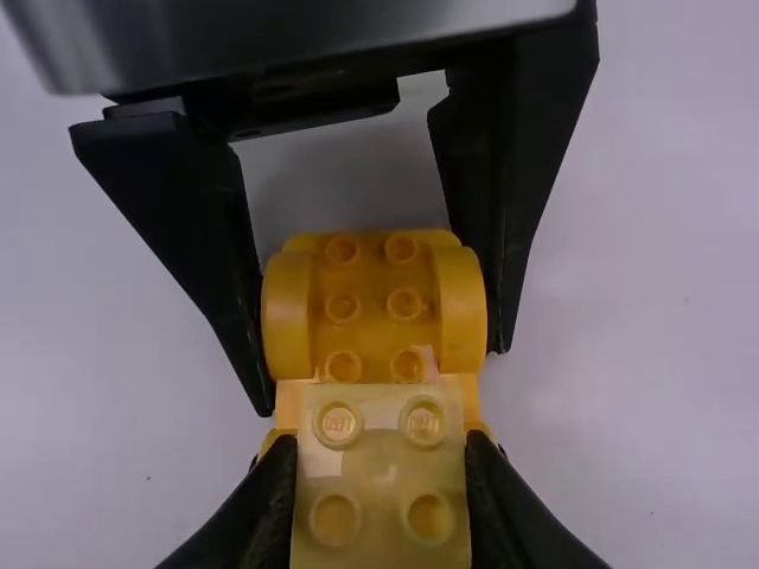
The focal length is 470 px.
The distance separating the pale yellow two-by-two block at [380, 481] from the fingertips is 0.7 cm.
